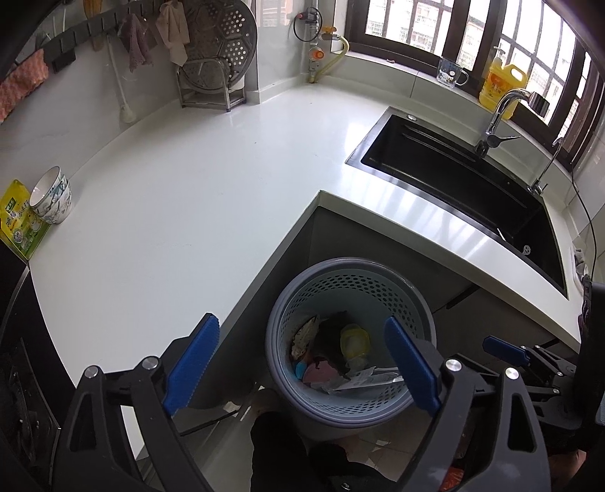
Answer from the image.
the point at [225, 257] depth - 11.5 inches
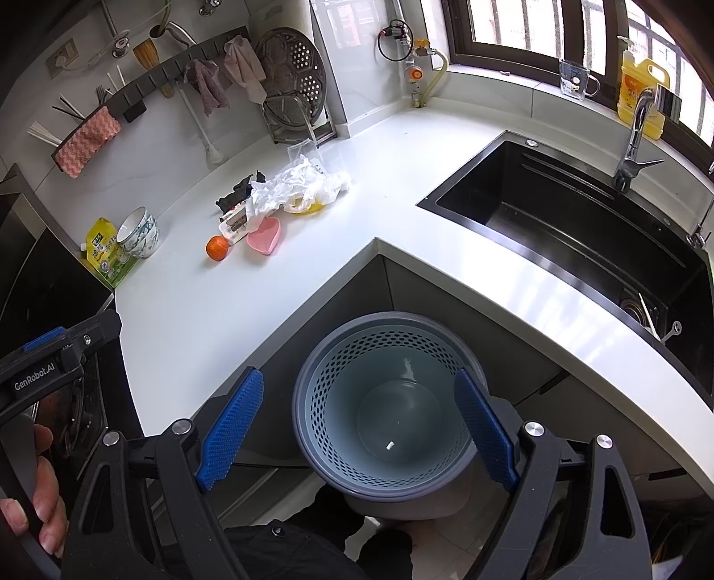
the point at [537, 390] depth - 15.4 inches
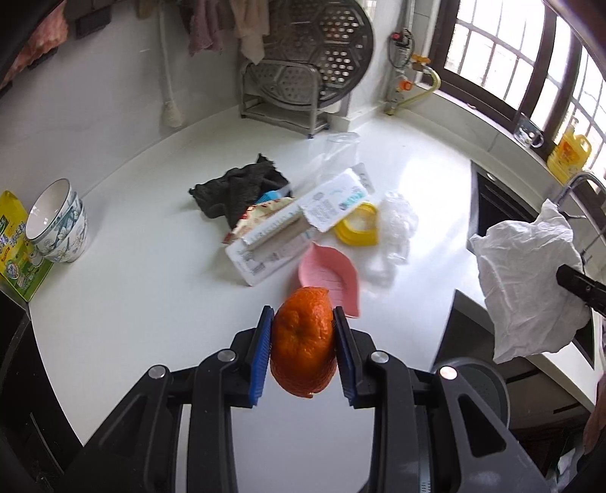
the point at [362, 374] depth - 2.8 inches
